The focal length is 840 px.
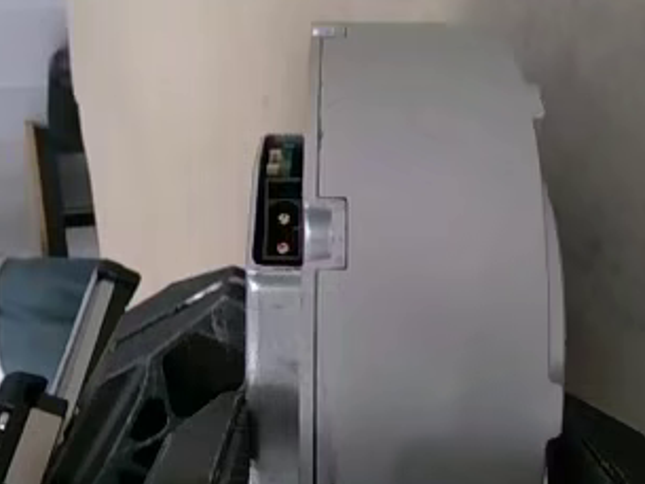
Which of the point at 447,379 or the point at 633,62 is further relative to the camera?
the point at 633,62

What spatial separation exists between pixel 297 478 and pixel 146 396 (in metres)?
0.056

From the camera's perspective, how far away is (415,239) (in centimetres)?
8.3

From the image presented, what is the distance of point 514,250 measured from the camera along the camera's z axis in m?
0.082

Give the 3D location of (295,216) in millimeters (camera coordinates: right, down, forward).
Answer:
(-3, -3, 99)

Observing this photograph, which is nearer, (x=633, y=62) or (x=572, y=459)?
(x=572, y=459)

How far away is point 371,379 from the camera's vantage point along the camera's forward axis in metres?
0.081

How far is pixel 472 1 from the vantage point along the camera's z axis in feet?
0.505

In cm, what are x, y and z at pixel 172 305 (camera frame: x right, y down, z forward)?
(-2.5, 1.1, 13.7)

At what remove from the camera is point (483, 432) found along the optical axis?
8.0cm

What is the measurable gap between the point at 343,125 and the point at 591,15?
0.052 metres

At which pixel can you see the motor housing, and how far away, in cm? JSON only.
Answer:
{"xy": [428, 332], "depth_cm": 8.1}

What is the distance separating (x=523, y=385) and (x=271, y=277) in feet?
0.097

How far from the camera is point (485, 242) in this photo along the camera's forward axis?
82 mm

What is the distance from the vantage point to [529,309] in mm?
81

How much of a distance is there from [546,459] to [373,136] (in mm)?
39

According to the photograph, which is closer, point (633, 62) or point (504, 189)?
point (504, 189)

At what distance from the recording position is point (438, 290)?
81 millimetres
